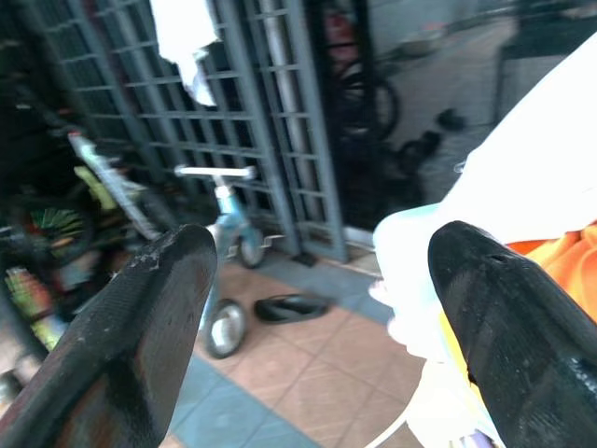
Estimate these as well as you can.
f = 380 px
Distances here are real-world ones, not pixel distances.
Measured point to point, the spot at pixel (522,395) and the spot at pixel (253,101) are 115 centimetres apart.
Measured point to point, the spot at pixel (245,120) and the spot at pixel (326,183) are 34 centimetres apart.
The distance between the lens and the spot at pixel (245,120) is 123 centimetres.
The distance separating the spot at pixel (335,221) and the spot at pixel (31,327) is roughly 88 centimetres.
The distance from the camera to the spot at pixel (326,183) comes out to 116 centimetres.
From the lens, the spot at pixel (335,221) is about 123 centimetres away.
